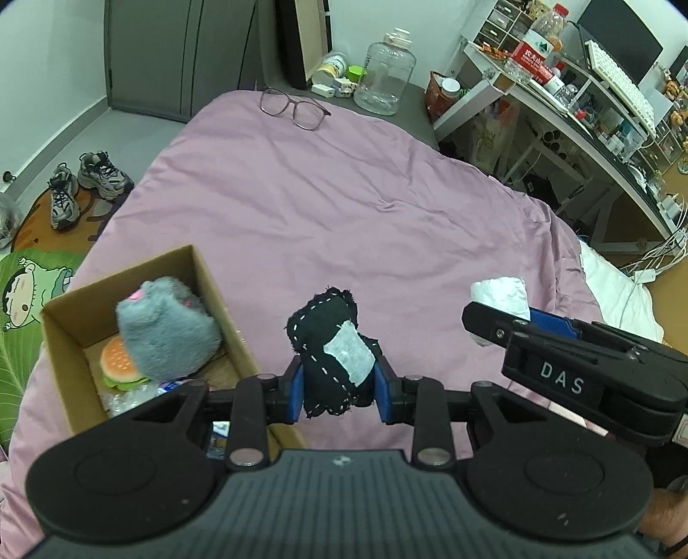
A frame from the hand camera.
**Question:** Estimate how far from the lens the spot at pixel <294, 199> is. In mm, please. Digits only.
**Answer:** 431

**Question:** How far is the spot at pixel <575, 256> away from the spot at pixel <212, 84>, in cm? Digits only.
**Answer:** 134.4

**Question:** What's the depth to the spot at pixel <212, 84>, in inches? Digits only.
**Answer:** 39.9

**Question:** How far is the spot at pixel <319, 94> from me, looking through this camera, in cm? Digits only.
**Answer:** 69.5

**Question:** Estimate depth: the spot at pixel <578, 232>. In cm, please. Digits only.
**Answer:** 98.0

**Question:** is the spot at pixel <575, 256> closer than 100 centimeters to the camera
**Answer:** yes

